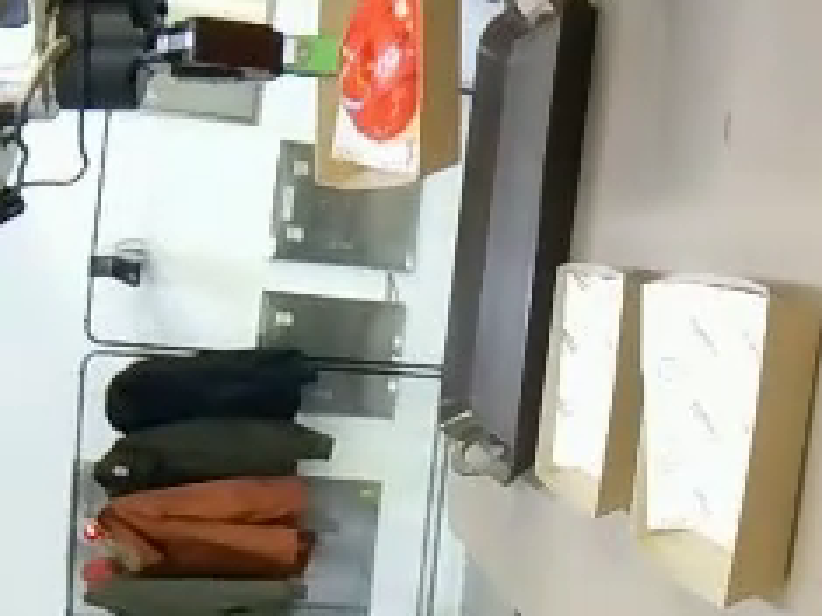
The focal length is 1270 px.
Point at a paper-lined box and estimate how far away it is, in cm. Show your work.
Pixel: (725, 344)
Endpoints: (720, 603), (732, 282)
Span in pixels = √((732 − 720)² + (603 − 282)²) = 321 px
Physical span ≈ 15.5 cm
Depth = focal length × physical span ÷ span in pixels = 1270 × 15.5 ÷ 321 = 61.3 cm
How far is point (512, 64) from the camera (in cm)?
112.7
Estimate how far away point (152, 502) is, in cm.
404.2
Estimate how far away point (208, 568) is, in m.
4.148
